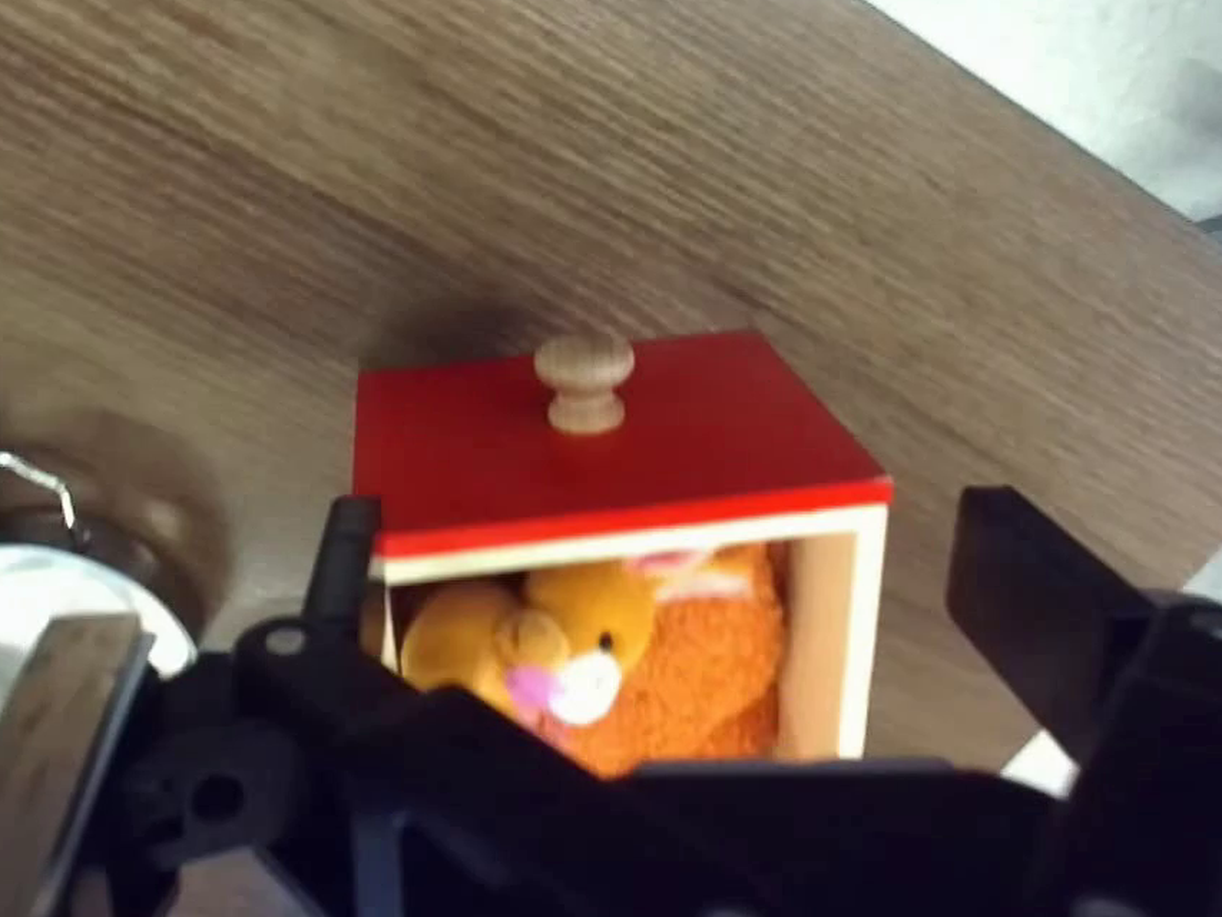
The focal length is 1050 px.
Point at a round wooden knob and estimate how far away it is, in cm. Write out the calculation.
Location: (582, 366)
Edge pixels: (584, 335), (584, 433)
Span in pixels = 433 − 335 = 98 px
Actual span ≈ 2.1 cm
Distance = focal length × actual span / span in pixels = 1050 × 2.1 / 98 = 22.5 cm
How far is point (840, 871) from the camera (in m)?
0.08
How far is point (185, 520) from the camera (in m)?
0.32
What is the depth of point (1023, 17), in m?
0.96
